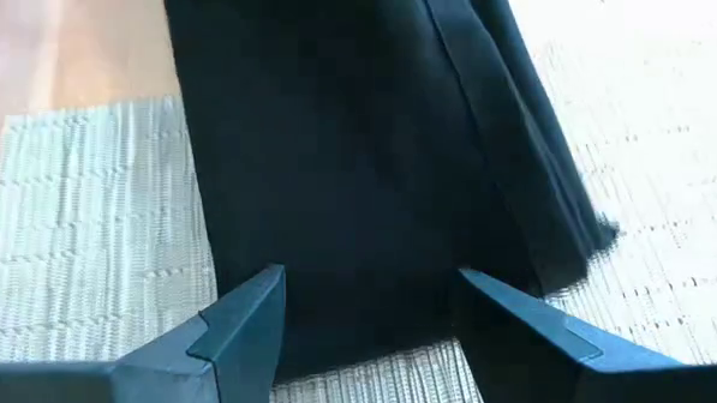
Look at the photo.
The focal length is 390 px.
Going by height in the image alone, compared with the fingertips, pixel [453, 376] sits lower.
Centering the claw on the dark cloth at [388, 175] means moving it 6 mm right and 24 mm up.
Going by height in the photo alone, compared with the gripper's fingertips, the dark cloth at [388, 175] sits higher.
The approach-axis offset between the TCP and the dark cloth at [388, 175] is 25 mm.
